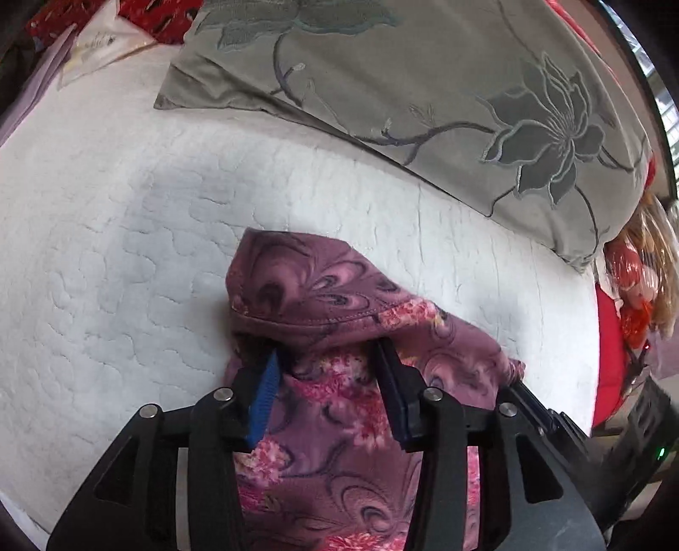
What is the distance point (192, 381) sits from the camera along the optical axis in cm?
11.5

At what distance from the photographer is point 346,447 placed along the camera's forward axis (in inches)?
3.89

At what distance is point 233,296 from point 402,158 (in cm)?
16.0

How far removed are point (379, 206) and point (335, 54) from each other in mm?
119

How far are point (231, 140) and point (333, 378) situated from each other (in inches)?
6.94

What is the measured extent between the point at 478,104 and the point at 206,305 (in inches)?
9.06

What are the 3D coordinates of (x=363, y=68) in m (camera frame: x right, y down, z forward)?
(0.022, -0.140, 0.131)

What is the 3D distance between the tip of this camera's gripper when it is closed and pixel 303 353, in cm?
2.8

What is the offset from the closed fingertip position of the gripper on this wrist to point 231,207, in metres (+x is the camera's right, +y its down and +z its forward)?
(-0.062, -0.079, 0.022)

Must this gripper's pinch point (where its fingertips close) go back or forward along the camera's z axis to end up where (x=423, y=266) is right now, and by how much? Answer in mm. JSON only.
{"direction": "forward", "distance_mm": 57}

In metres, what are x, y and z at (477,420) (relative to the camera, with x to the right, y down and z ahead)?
(0.049, 0.047, 0.067)

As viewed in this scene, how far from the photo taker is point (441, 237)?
0.672 feet

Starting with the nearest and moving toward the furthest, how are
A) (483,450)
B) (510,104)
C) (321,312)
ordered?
(483,450) < (321,312) < (510,104)

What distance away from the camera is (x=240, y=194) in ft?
0.516

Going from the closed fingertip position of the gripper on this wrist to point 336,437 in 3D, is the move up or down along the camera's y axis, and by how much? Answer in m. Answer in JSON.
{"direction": "down", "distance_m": 0.035}

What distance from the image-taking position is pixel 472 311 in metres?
0.191

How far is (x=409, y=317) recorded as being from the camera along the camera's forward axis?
10.7cm

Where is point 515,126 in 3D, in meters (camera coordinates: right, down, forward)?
(0.151, -0.124, 0.145)

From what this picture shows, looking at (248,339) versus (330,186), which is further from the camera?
(330,186)

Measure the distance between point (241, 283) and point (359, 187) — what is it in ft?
0.415

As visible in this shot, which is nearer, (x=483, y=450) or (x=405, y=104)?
(x=483, y=450)

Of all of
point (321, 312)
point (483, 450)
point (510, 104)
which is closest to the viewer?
point (483, 450)

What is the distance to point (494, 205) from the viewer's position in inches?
8.10

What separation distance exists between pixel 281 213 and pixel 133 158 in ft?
0.424

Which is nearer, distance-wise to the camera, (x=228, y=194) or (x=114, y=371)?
(x=114, y=371)

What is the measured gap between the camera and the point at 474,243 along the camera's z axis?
21.7 cm

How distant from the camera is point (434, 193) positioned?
0.715ft
